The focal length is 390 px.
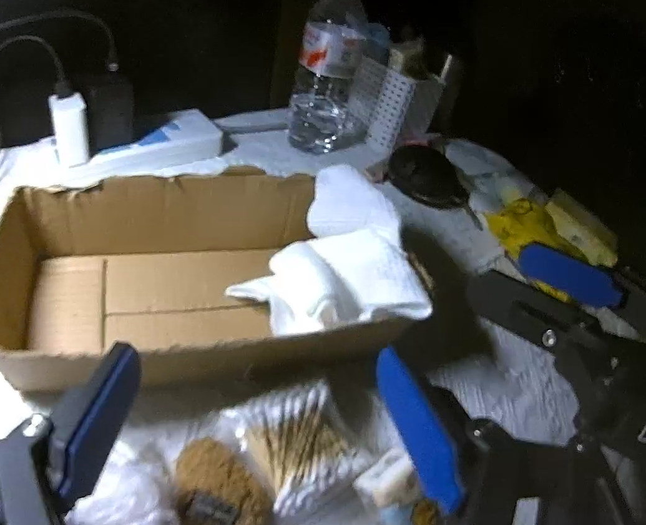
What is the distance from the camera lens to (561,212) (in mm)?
415

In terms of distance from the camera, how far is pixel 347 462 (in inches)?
7.18

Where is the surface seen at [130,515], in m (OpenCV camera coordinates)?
(-0.072, 0.104, 0.115)

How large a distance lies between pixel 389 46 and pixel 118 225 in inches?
15.15

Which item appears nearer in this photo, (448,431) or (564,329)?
(448,431)

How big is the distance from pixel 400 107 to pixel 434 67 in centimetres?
13.5

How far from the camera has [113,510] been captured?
0.112m

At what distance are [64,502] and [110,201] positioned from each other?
217 mm

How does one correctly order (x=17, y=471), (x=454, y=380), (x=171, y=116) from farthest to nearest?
(x=171, y=116)
(x=454, y=380)
(x=17, y=471)

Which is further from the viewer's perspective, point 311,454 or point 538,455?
point 311,454

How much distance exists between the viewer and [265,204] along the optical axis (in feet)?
0.934

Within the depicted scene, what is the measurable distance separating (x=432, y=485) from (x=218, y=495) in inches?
4.69

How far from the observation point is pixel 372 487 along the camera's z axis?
16.8cm

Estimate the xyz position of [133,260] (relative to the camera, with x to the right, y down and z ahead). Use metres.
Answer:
(-0.140, -0.001, 0.260)

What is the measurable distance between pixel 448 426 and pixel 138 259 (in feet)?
0.816

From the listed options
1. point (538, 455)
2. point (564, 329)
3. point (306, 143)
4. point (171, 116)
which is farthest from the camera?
point (306, 143)

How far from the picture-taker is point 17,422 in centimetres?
15.5

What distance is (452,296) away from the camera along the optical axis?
349 millimetres

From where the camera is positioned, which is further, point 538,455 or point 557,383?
point 557,383

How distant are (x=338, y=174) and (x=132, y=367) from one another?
0.221 metres

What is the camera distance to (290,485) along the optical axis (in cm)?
17.3

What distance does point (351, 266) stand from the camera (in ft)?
0.842

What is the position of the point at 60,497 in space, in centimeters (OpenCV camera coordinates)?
(-5.1, 5.1, 5.4)
